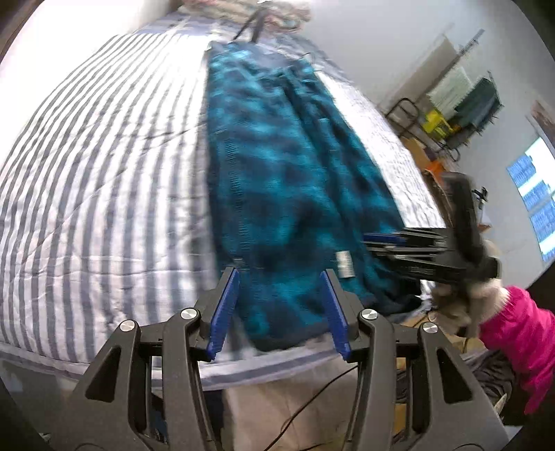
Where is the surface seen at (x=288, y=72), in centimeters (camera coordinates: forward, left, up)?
(34.7, -2.3, 29.2)

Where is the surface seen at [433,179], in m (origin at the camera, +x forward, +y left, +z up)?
(1.649, -1.540, 0.403)

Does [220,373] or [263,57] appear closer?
[220,373]

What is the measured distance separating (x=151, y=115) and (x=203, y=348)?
11.14 inches

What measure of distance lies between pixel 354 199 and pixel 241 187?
0.150 metres

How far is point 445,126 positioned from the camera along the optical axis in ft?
6.058

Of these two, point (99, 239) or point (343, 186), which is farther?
point (343, 186)

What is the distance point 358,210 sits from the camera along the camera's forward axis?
25.8 cm

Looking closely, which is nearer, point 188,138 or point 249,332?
point 249,332

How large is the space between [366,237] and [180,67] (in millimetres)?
446

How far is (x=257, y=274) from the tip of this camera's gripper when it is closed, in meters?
0.039

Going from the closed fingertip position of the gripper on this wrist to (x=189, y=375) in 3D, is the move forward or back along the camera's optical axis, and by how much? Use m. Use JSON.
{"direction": "back", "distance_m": 0.084}

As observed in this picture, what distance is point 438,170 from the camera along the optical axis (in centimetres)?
156.9

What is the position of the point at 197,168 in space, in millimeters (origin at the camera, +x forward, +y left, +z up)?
(218, 87, 58)

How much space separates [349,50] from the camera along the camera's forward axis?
1.485 meters

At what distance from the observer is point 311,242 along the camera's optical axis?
21.1cm

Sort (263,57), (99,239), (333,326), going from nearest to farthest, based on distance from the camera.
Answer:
(333,326) < (99,239) < (263,57)

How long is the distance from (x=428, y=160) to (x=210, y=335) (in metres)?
2.372

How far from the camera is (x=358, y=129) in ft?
1.581

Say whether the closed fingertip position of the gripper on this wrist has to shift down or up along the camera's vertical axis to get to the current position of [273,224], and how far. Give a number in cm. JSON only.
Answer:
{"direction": "up", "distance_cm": 3.1}

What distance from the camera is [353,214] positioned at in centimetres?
24.9

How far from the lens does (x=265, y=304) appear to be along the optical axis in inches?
6.18

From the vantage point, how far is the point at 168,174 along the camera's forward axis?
0.650 feet

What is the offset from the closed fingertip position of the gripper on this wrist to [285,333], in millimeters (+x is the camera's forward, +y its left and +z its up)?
(20, -7, -55)

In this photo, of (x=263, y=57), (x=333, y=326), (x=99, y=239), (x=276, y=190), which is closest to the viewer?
(x=333, y=326)

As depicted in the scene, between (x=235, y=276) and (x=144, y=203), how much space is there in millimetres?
129

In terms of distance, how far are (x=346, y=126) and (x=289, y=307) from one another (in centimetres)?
32.7
